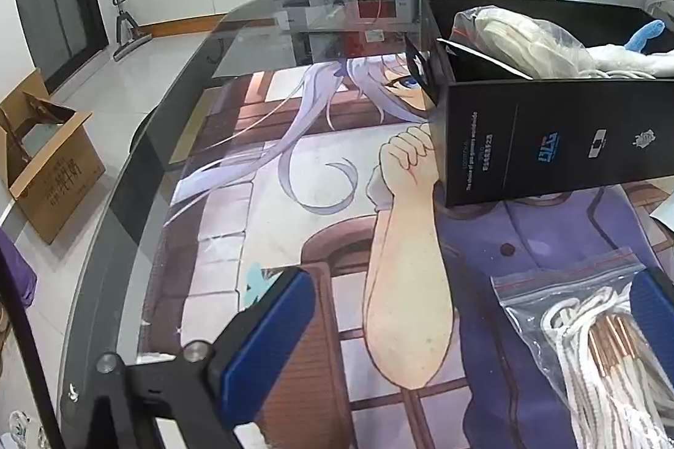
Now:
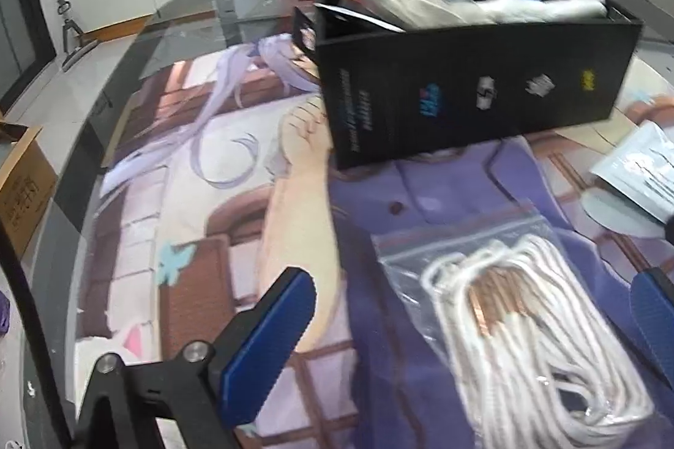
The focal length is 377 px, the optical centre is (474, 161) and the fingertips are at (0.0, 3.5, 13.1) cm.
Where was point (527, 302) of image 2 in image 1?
[636, 346]
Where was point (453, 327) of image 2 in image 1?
[574, 368]
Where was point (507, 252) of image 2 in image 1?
[618, 299]
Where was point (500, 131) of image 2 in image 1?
[601, 179]
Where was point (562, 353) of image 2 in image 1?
[664, 392]
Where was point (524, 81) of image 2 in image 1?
[633, 135]
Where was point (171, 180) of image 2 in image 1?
[258, 198]
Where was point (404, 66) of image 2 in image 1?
[529, 113]
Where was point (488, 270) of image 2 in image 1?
[604, 316]
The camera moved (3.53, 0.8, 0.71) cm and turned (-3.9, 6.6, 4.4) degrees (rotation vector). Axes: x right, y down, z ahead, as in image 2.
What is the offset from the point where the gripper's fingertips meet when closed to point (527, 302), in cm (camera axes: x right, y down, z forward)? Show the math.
Same point in image 1: (636, 346)
Lens distortion: too large to triangulate
Estimated depth ~ 12.9 cm
Right of the camera ~ 1.9 cm
Down from the camera ~ 5.1 cm
From the fingertips = (right, down, depth) - fingertips = (1.9, 5.1, 12.9) - (0.0, 3.5, 13.1) = (1.9, 1.6, -0.2) cm
Is that point where the fingertips would close? maybe
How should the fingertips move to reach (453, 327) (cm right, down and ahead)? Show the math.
Same point in image 1: (574, 368)
Lens distortion: too large to triangulate
Estimated depth ~ 12.3 cm
Right of the camera ~ -0.7 cm
Down from the camera ~ 5.8 cm
From the fingertips = (right, down, depth) - fingertips = (-0.7, 5.8, 12.3) - (0.0, 3.5, 13.1) = (-0.7, 2.3, -0.8) cm
Is that point where the fingertips would close? no
